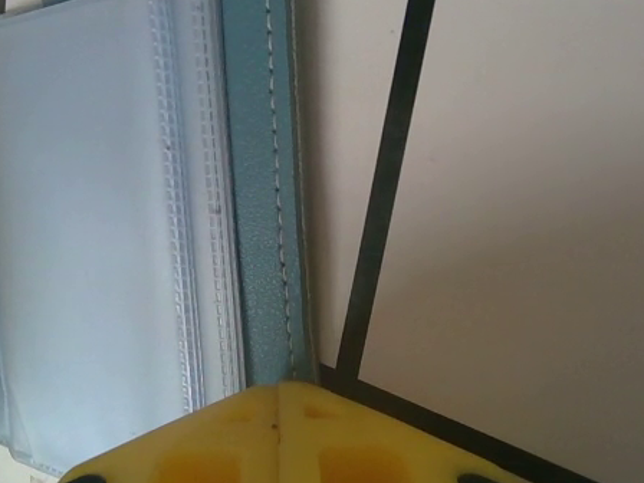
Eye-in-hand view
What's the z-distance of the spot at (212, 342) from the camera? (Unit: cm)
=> 9.5 cm
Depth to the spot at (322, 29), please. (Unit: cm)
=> 8.5 cm
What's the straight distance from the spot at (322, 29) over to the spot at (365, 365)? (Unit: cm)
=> 5.2 cm
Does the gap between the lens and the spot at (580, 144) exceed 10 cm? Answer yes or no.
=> no
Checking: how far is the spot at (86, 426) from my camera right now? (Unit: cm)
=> 11.3 cm
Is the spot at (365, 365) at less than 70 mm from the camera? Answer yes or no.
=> no
